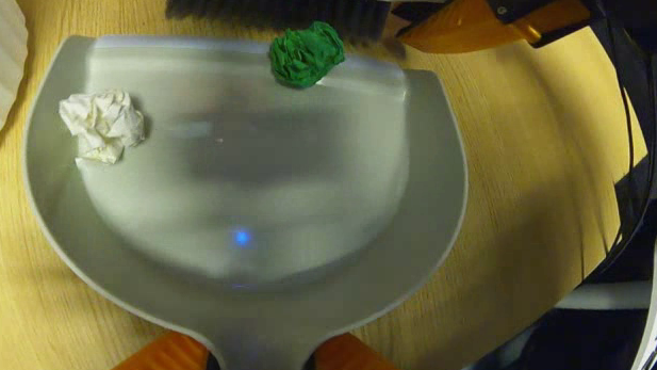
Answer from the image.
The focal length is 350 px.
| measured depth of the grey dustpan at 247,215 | 145mm |
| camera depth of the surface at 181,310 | 105mm |
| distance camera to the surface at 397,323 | 177mm |
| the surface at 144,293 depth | 104mm |
